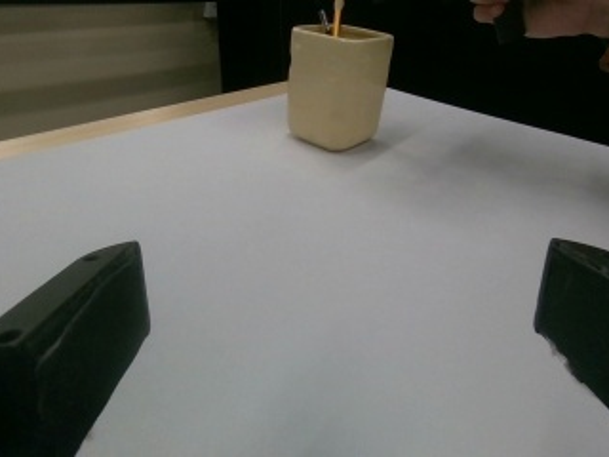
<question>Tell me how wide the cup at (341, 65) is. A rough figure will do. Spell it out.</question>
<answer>Ten centimetres</answer>
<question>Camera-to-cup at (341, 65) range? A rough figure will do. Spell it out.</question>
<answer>Thirty-eight centimetres</answer>
